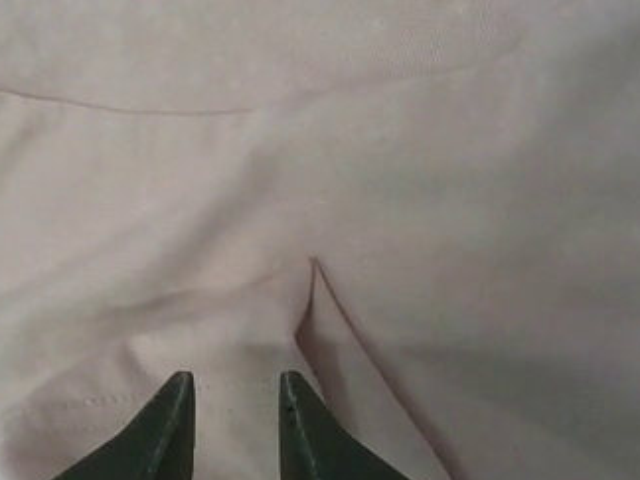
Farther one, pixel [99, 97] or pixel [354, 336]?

pixel [99, 97]

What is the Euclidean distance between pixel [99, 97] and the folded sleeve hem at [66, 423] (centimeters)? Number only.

8.1

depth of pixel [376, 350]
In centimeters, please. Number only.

16.6

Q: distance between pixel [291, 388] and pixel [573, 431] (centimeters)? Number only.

5.4

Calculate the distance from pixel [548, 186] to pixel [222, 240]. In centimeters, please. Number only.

7.5

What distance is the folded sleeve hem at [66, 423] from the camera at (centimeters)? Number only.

16.7

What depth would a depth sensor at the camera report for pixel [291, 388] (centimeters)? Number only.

13.5

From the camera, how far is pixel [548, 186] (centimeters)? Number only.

14.4

